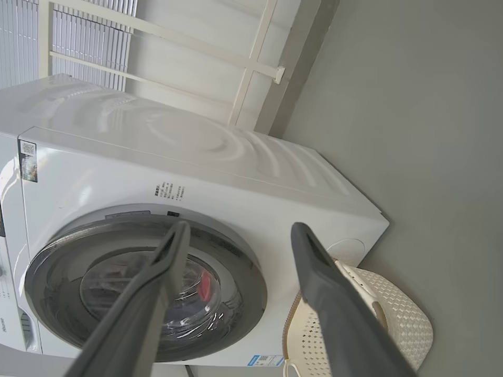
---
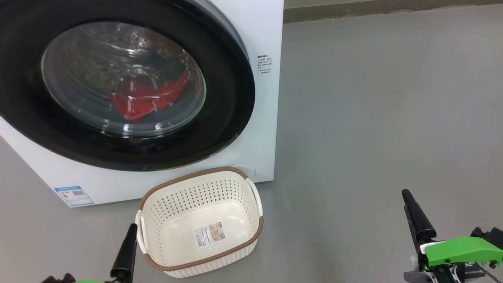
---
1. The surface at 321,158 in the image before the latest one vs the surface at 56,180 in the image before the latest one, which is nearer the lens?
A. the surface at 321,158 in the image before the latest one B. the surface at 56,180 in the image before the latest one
B
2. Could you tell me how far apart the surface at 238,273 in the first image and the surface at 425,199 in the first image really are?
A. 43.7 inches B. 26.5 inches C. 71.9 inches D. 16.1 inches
D
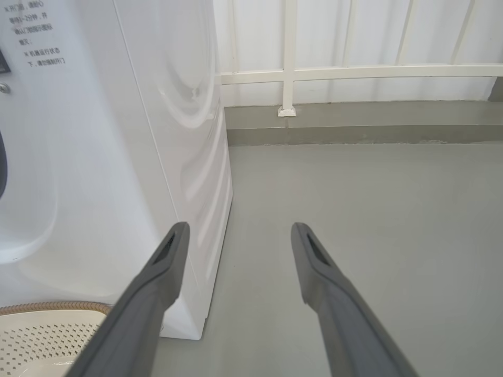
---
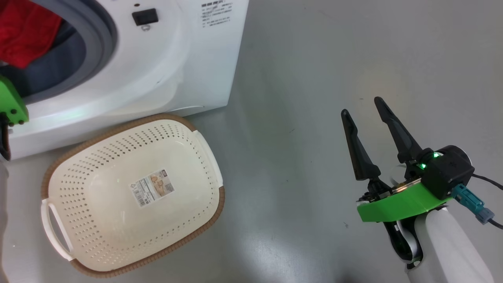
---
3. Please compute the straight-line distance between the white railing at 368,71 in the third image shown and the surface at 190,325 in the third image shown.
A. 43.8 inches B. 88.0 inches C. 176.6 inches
A
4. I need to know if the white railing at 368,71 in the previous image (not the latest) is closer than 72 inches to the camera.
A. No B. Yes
B
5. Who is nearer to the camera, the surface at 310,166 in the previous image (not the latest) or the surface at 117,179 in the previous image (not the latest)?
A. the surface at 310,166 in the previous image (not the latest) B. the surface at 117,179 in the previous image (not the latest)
B
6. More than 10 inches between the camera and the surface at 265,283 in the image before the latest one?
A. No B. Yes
B
